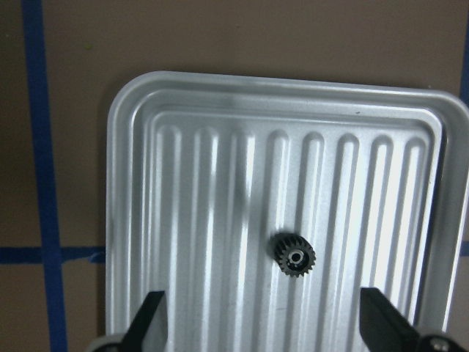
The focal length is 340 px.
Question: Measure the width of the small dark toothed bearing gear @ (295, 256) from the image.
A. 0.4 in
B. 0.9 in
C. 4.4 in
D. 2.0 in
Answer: B

